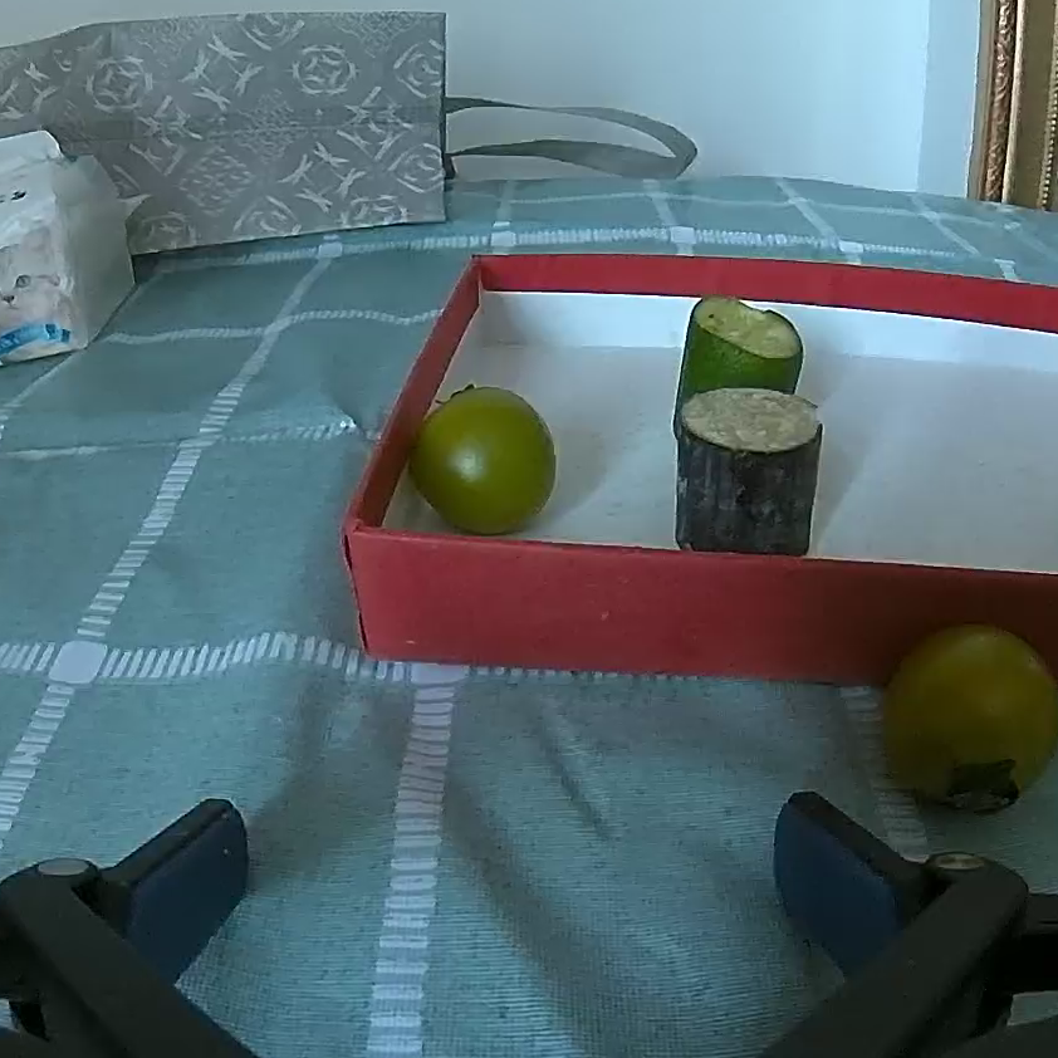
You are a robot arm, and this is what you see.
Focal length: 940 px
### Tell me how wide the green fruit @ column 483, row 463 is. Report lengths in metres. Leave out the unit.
0.033

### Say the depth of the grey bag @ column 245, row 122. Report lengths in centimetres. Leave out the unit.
43.7

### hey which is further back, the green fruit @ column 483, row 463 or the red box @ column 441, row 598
green fruit

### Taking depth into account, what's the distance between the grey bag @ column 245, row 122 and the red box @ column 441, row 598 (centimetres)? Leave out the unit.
37.2

